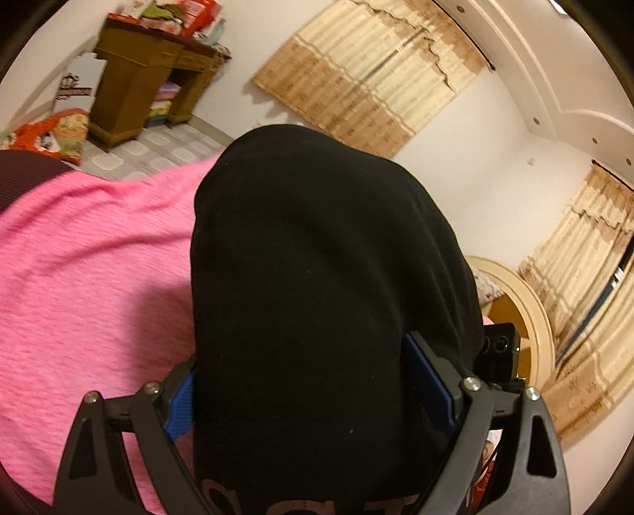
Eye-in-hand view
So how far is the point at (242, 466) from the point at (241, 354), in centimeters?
~4.2 cm.
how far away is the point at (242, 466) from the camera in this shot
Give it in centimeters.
~6.1 cm.
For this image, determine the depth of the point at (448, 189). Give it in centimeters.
~200.3 cm.
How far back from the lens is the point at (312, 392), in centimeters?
~7.4 cm.
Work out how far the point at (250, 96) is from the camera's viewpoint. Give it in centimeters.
~159.6 cm.
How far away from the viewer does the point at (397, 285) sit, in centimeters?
~10.0 cm.
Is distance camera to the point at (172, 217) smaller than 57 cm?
Yes.
